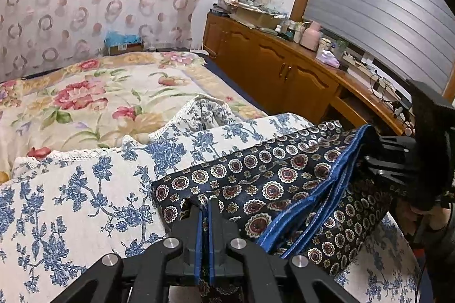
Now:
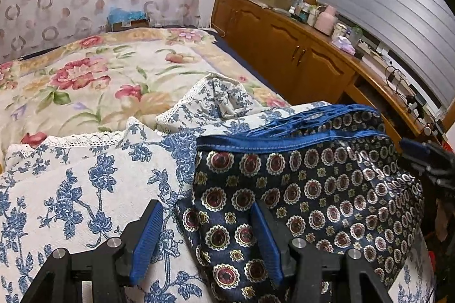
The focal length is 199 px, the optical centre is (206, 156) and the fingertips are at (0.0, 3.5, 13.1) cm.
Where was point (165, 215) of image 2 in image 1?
[144, 195]
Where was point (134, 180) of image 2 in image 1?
[124, 173]
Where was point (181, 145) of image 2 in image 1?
[159, 150]
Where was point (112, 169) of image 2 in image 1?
[109, 165]
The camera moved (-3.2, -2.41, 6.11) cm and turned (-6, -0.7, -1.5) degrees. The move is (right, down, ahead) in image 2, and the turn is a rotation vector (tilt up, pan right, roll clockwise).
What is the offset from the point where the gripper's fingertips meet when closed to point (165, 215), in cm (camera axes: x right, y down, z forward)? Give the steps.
In image 1: (144, 195)
Lens distortion: small
Corrected for the turn = (144, 195) rotated by (6, 0.7, 1.5) degrees = (147, 172)
Disparity in y = 172 − 215 = -43 px
Pixels from centre = 172 − 156 = 16 px
Depth = (focal length × move down − pixels from centre × move ahead) ÷ disparity = (199 × (-2.41) − 16 × 6.11) ÷ (-43) = (-479.59 − 97.76) ÷ (-43) = -577.35 ÷ (-43) = 13.4 cm
Right of the camera ≈ -2.9 cm
Down from the camera ≈ 4.1 cm
Offset = (right, down, depth) − fingertips = (-2.9, 4.1, 13.4) − (0.0, 3.5, 13.1) = (-2.9, 0.6, 0.3) cm
Is that point where the fingertips would close? maybe
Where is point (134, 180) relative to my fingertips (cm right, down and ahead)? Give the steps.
In image 1: (124, 173)
Lens distortion: small
Corrected for the turn = (124, 173) rotated by (6, 0.7, 1.5) degrees = (127, 150)
Disparity in y = 150 − 180 = -30 px
Pixels from centre = 150 − 156 = -6 px
Depth = (focal length × move down − pixels from centre × move ahead) ÷ disparity = (199 × (-2.41) − (-6) × 6.11) ÷ (-30) = (-479.59 − (-36.66)) ÷ (-30) = -442.93 ÷ (-30) = 14.8 cm
Right of the camera ≈ -5.6 cm
Down from the camera ≈ 1.9 cm
Offset = (right, down, depth) − fingertips = (-5.6, 1.9, 14.8) − (0.0, 3.5, 13.1) = (-5.6, -1.6, 1.7) cm
Is that point where the fingertips would close? no
